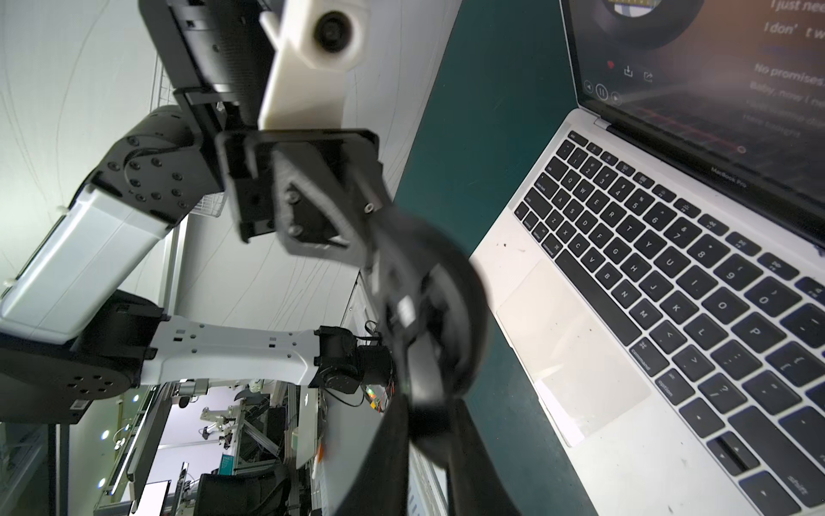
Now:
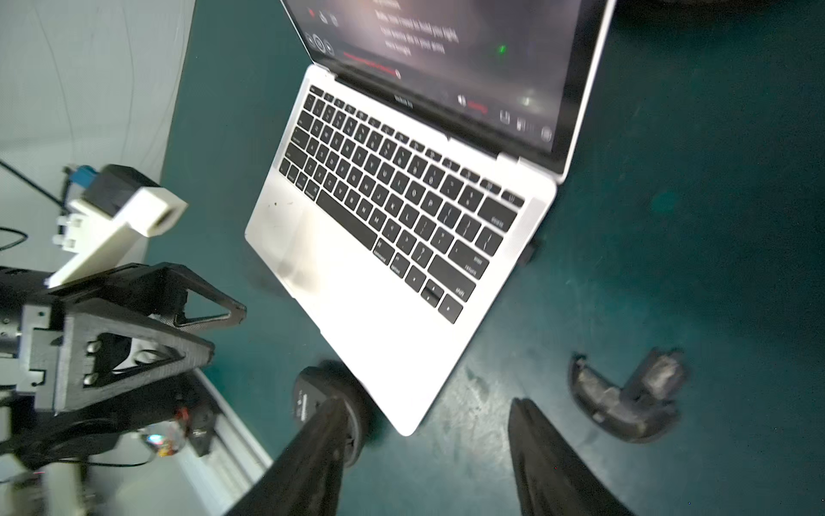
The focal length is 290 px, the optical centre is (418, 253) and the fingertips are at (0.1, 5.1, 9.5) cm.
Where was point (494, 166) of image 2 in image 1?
out of view
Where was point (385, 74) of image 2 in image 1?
[710, 143]
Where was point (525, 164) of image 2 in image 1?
out of view
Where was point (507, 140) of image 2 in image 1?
out of view
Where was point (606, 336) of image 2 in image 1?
out of view
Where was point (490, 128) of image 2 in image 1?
out of view
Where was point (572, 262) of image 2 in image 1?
out of view
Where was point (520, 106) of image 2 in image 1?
out of view
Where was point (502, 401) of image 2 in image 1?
out of view
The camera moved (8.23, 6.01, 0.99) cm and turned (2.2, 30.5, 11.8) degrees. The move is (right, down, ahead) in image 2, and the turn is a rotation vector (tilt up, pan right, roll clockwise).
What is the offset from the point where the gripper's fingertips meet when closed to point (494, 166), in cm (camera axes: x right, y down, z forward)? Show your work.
Match in image 1: out of view, so can't triangulate
Estimated depth ≈ 21.8 cm
Right of the camera ≈ 5.8 cm
Down from the camera ≈ -6.1 cm
From the fingertips = (right, down, depth) - fingertips = (5.8, -6.1, 21.8) - (0.1, 5.1, 9.5) = (5.7, -11.2, 12.3) cm
Would the fingertips close on that exact spot? no
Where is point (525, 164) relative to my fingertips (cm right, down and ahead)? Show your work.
Match in image 1: out of view, so can't triangulate
Estimated depth ≈ 20.6 cm
Right of the camera ≈ 7.7 cm
Down from the camera ≈ -5.9 cm
From the fingertips = (right, down, depth) - fingertips = (7.7, -5.9, 20.6) - (0.1, 5.1, 9.5) = (7.6, -11.0, 11.1) cm
Would the fingertips close on that exact spot? no
